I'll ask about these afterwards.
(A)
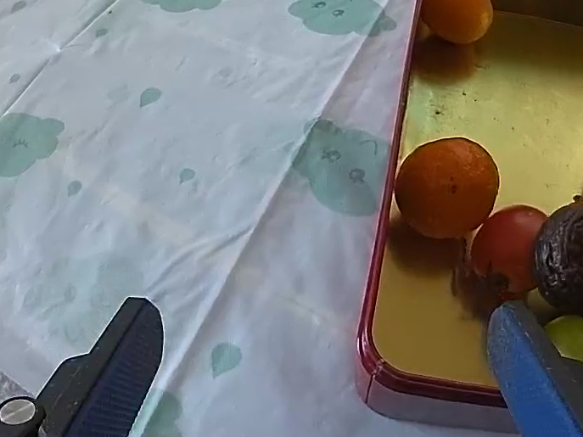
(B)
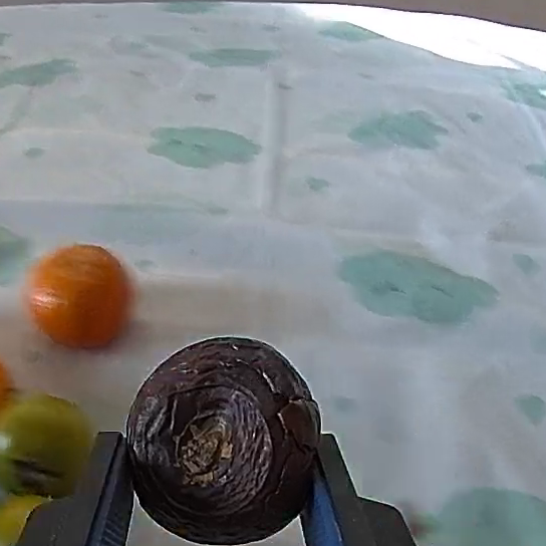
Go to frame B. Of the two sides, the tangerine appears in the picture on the left.
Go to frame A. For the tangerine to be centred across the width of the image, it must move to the left.
